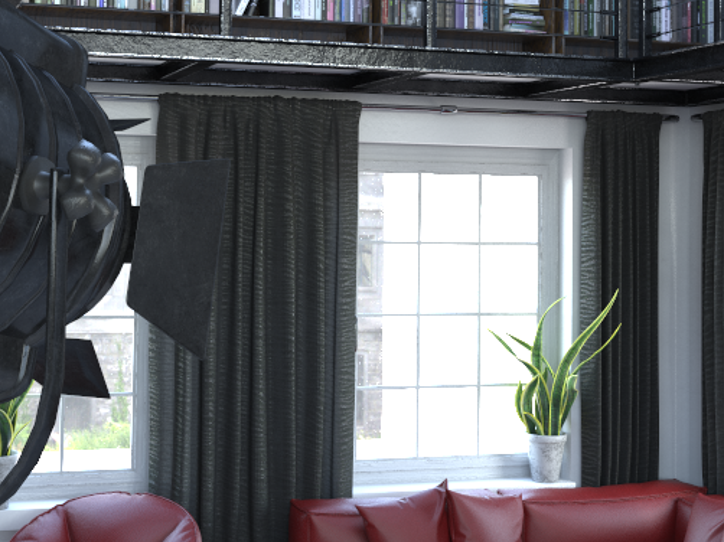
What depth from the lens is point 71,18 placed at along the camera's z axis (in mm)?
5363

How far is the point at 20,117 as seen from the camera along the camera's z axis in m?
1.01

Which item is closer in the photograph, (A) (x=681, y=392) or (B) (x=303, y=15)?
(B) (x=303, y=15)

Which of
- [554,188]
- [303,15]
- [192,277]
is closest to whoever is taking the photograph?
[192,277]

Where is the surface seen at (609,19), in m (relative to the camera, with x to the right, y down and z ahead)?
(1.15, -1.18, 6.05)

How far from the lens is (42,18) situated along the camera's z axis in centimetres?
532

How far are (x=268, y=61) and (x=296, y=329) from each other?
1442mm

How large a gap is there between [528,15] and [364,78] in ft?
2.78

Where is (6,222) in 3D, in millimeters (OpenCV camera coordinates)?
(-284, -38, 1002)

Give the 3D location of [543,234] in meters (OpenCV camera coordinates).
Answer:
(0.88, -0.19, 6.39)

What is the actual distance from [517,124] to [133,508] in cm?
255

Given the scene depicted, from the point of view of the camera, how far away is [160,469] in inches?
218

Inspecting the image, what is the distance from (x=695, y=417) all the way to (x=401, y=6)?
254cm

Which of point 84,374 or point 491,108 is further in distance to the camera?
point 491,108

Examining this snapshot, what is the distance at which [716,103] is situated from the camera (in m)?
6.27

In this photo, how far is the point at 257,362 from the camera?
5.62 metres

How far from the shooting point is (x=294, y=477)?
5714 mm

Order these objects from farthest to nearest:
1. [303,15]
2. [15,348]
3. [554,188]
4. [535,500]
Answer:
[554,188] → [535,500] → [303,15] → [15,348]

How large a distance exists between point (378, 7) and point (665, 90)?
1621mm

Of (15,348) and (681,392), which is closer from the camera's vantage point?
(15,348)

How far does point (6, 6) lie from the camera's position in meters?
1.08

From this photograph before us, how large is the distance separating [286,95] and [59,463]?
1.92m

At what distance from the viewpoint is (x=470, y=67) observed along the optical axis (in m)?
5.06
